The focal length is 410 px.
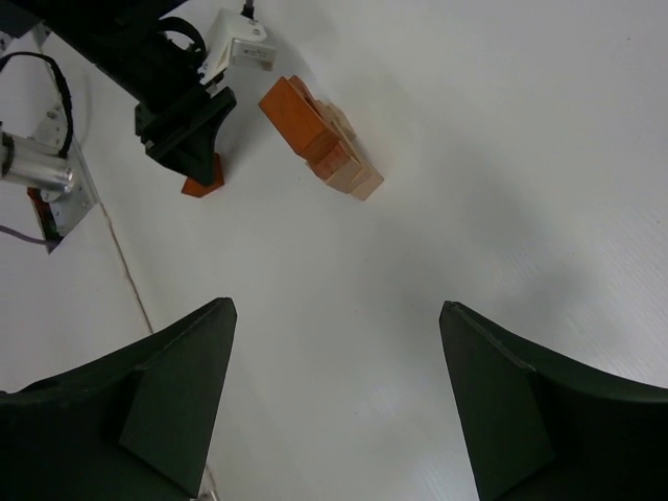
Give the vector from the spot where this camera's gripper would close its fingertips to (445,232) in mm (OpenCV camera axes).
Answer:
(95, -42, 217)

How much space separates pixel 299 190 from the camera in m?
0.436

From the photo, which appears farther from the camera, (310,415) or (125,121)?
(125,121)

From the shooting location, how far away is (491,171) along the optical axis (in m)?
0.353

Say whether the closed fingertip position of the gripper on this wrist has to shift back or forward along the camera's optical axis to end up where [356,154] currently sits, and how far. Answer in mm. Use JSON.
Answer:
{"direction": "forward", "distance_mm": 199}

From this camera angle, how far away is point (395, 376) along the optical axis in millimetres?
373

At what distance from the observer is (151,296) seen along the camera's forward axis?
0.517 m

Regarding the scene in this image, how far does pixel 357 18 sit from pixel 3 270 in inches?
26.44

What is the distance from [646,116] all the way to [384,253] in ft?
0.758

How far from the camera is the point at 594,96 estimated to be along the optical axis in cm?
32.3

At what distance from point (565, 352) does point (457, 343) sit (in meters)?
0.239

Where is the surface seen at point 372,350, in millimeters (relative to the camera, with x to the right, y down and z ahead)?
(28, 89, 385)

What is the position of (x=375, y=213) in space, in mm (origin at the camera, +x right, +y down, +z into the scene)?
(32, -41, 396)

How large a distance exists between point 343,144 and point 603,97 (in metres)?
0.208

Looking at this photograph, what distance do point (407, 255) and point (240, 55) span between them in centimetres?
22.9

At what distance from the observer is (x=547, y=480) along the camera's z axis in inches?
2.90

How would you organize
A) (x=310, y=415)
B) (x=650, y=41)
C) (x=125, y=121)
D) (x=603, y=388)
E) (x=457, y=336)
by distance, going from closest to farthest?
(x=603, y=388) → (x=457, y=336) → (x=650, y=41) → (x=310, y=415) → (x=125, y=121)

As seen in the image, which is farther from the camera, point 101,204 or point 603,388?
point 101,204

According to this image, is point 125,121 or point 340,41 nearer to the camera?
point 340,41

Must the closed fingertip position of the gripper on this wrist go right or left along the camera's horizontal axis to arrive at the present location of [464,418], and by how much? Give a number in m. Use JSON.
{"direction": "right", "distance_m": 0.039}

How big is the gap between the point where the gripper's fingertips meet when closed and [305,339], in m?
0.278

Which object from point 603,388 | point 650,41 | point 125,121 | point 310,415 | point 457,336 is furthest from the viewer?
point 125,121

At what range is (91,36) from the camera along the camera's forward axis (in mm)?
305

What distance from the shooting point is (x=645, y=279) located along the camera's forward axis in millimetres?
298

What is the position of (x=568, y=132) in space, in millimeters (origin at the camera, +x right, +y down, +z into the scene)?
(183, -100, 329)

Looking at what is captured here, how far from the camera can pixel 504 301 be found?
33.9 cm

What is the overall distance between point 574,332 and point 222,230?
0.368m
